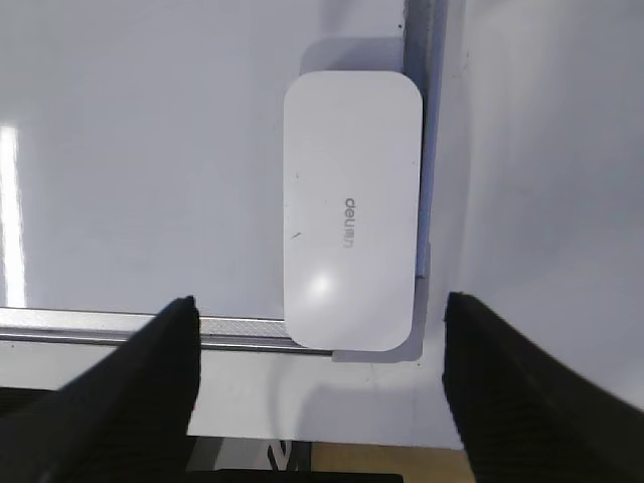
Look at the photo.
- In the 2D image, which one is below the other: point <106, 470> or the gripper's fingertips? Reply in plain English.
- Point <106, 470> appears below the gripper's fingertips in the 2D image.
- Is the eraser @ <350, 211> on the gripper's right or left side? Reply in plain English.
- Right!
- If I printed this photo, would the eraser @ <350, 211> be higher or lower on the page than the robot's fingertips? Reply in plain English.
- In the photo, the eraser @ <350, 211> appears higher than the robot's fingertips.
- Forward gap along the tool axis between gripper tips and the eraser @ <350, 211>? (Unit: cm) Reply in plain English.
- 10.4 centimetres from the fingertips.
